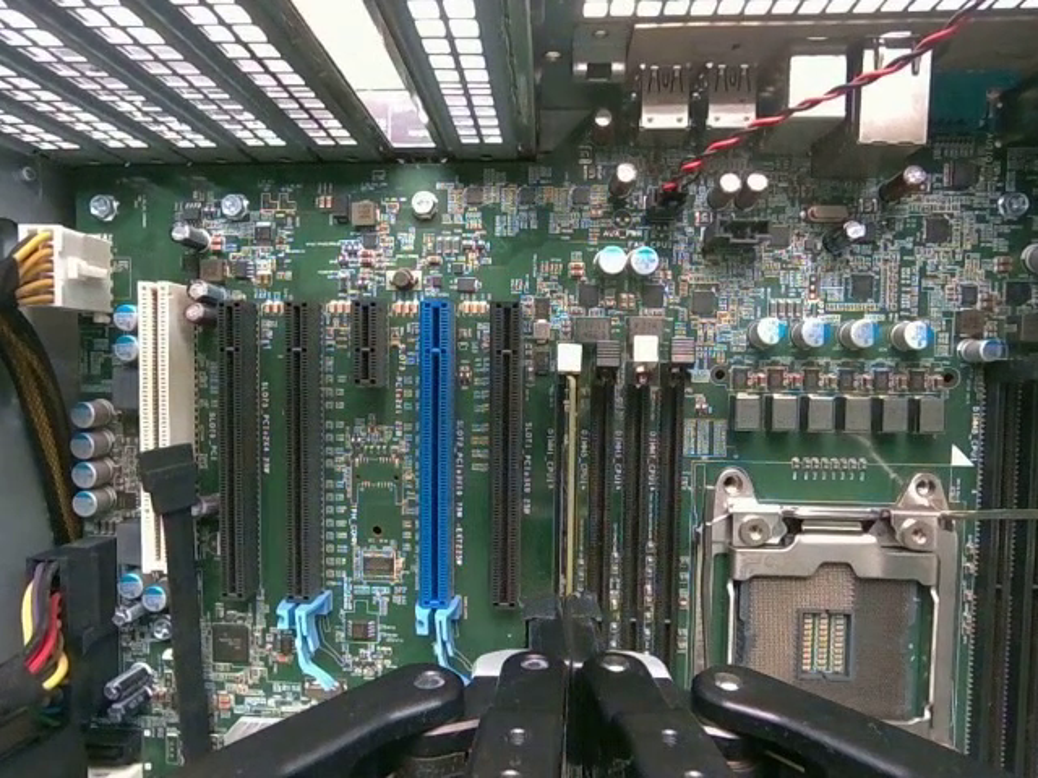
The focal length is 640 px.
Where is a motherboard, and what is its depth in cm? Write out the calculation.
Pixel: (471, 393)
Opposite edges: (112, 468), (983, 436)
Size in the image = sqrt((983 - 112)^2 + (468 - 436)^2) = 872 px
True size ≈ 26.6 cm
Distance from the camera = focal length * true size / size in the image = 640 * 26.6 / 872 = 19.5 cm
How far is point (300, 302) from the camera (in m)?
0.19
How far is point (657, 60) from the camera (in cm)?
16.8
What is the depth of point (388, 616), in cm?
19.8
